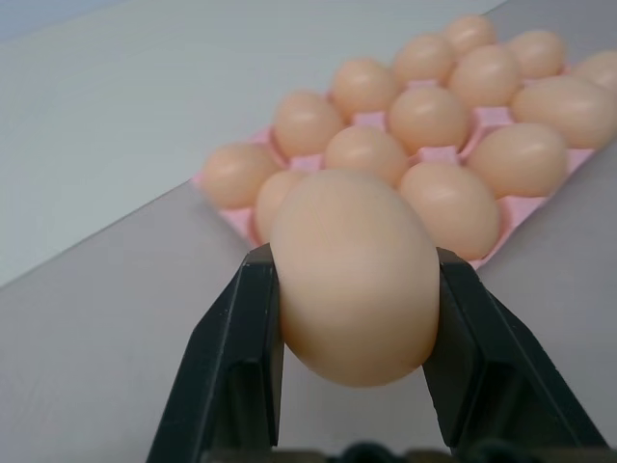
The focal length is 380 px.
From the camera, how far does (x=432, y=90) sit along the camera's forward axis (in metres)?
0.194

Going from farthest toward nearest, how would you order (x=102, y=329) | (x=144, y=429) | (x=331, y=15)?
(x=331, y=15)
(x=102, y=329)
(x=144, y=429)

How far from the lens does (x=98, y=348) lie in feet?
0.560

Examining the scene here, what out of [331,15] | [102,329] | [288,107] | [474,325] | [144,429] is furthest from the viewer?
[331,15]

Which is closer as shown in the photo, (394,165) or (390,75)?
(394,165)

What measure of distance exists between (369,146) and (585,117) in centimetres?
10.8

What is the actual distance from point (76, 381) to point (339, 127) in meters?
0.174

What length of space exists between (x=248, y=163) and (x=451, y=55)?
0.489ft

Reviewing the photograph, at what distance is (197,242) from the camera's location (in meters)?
0.207

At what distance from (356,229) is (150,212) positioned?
18.3 centimetres

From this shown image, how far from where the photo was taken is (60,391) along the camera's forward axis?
15.9cm

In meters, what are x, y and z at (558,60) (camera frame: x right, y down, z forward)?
(0.152, -0.105, 0.227)

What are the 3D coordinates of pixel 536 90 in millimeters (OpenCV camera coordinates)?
(119, -75, 195)

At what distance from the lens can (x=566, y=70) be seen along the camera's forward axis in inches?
9.02

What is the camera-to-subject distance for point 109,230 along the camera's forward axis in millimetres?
220

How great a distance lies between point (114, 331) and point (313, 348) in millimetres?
138

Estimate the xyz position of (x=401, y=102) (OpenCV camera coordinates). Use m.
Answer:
(0.048, -0.068, 0.196)

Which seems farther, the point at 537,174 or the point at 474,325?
the point at 537,174

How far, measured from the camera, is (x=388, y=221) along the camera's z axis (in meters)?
0.078

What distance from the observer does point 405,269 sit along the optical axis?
0.238 feet

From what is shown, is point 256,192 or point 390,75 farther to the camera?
point 390,75

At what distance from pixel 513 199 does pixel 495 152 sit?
0.024 meters

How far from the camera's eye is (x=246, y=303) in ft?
0.227
